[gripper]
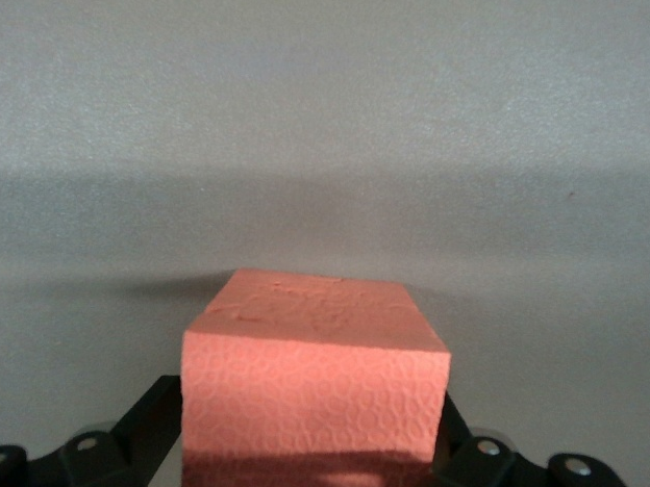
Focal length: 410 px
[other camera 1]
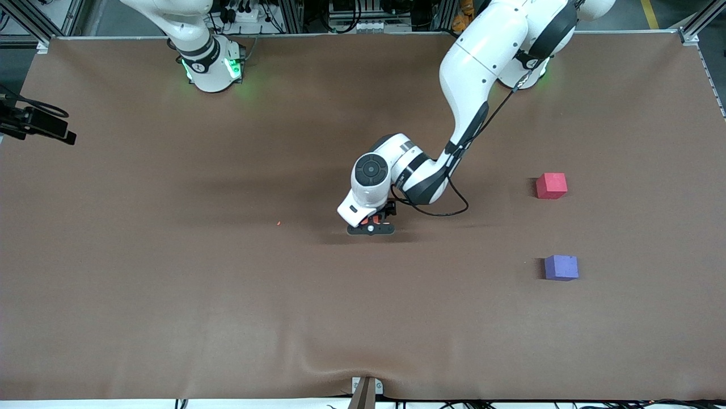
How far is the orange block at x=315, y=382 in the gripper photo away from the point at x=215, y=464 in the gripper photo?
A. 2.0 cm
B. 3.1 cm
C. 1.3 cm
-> B
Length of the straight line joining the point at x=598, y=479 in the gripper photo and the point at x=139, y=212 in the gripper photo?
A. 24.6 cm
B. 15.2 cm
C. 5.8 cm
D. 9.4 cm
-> B
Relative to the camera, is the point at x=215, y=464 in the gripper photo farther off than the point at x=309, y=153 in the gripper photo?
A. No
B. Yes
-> A
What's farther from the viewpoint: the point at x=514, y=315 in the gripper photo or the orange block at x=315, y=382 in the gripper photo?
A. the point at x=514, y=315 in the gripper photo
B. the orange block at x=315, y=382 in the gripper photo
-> A
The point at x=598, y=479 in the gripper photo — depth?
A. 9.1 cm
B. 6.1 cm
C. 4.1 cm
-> A
